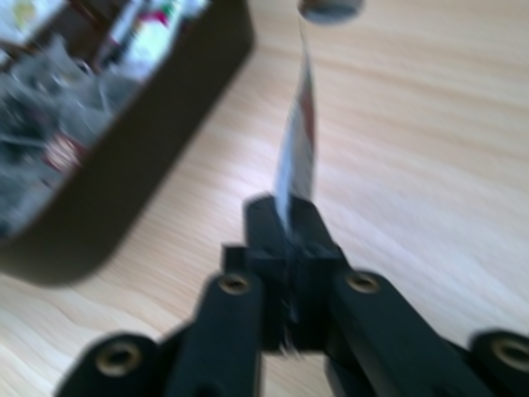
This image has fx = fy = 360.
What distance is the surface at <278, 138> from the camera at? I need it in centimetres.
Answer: around 23.4 centimeters
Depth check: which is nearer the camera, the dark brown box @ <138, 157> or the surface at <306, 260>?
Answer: the surface at <306, 260>
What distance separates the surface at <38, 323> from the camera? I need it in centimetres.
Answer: around 20.0 centimeters
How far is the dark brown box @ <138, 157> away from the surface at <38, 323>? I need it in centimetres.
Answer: around 11.1 centimeters
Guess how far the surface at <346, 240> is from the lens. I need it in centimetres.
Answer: around 19.6 centimeters
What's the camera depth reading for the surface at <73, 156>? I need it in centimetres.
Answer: around 18.3 centimeters
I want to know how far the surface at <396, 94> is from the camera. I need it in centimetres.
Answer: around 23.6 centimeters
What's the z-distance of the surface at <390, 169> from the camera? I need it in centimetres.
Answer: around 21.2 centimeters
